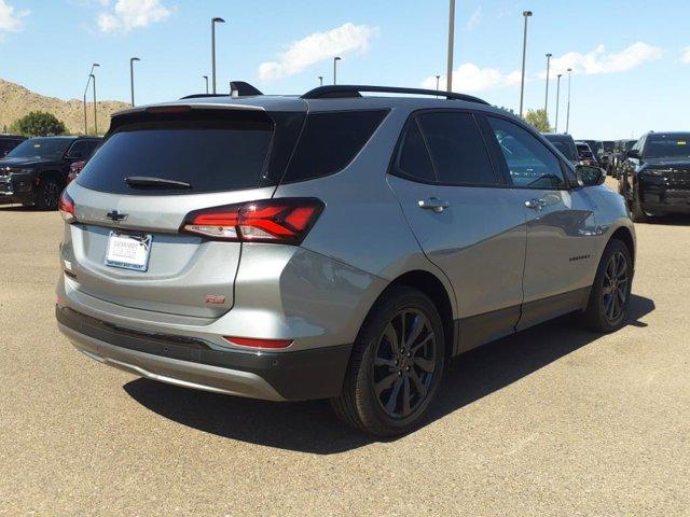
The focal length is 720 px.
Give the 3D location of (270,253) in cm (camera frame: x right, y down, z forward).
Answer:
(-32, -2, 307)

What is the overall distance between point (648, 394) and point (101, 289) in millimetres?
3229

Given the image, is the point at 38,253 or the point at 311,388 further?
the point at 38,253

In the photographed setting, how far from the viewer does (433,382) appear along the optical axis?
3.96 m

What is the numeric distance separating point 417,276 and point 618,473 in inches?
52.7

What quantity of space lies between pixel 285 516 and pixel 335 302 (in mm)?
931

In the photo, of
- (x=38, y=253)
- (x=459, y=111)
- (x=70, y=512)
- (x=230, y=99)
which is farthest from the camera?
(x=38, y=253)

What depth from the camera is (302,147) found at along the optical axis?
3.28 meters

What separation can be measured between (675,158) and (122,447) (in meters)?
12.9

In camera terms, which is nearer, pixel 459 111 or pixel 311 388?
pixel 311 388

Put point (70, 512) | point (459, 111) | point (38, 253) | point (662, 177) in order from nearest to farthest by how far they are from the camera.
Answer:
1. point (70, 512)
2. point (459, 111)
3. point (38, 253)
4. point (662, 177)

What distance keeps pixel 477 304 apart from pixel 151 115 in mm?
2080

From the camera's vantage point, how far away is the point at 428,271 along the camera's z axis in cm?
373

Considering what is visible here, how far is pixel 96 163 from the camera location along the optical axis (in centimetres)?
385

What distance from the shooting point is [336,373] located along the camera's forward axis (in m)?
3.33

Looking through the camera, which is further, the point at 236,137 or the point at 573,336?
the point at 573,336

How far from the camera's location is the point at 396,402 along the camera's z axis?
3.74 meters

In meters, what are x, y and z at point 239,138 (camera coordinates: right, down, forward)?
(-0.48, -0.55, 3.30)

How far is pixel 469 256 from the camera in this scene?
403 cm

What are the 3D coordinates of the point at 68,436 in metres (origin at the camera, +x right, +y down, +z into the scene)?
(-1.43, 0.92, 3.71)

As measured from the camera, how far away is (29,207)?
17812 mm

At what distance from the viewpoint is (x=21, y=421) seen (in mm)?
3895

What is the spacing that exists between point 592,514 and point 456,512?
1.83ft
